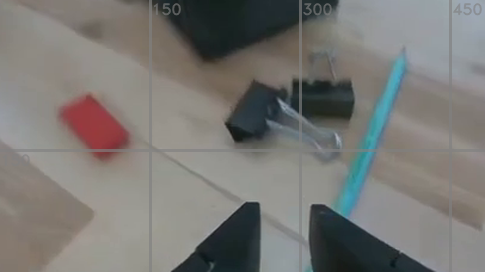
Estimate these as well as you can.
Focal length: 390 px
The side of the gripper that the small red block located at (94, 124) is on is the left.
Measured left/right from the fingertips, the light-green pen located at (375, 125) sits 55 millimetres to the right.
